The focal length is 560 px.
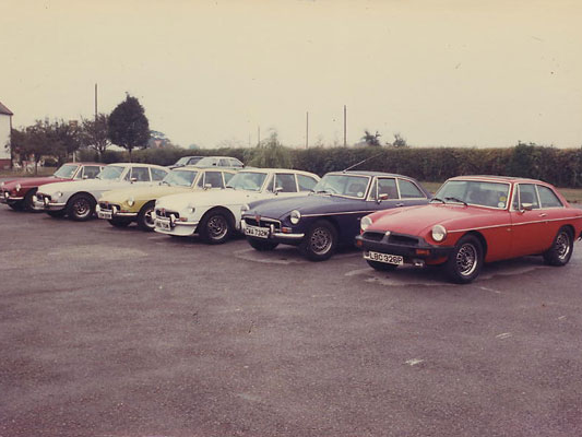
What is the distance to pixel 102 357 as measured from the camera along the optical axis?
4653 mm

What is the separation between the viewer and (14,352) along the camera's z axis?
4747mm

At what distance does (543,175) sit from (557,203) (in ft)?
77.7

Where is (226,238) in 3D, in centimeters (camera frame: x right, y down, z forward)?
(-131, 41, 1140)

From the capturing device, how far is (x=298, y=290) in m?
7.28

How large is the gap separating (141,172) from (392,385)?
12727 millimetres

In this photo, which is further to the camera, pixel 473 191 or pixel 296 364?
pixel 473 191

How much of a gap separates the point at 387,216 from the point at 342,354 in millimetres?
4025

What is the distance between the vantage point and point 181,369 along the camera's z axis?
173 inches

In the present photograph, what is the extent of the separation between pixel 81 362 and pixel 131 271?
151 inches

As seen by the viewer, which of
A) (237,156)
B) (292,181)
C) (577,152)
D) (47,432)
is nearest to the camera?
(47,432)

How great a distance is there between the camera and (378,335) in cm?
536

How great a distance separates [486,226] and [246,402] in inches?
206

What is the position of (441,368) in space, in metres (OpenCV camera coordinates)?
(1.21, 1.21, 4.53)

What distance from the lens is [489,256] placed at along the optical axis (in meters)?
8.05

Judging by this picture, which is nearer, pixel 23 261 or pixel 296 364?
pixel 296 364

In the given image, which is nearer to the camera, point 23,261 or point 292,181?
point 23,261

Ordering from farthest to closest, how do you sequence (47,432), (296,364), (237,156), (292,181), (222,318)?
(237,156) > (292,181) > (222,318) > (296,364) > (47,432)

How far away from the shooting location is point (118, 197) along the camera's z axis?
1329 cm

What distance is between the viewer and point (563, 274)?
8633mm

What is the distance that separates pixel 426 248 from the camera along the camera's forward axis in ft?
24.4

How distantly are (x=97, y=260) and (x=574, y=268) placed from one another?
25.7 ft

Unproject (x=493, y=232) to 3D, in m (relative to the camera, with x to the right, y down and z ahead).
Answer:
(2.86, 0.19, 7.98)
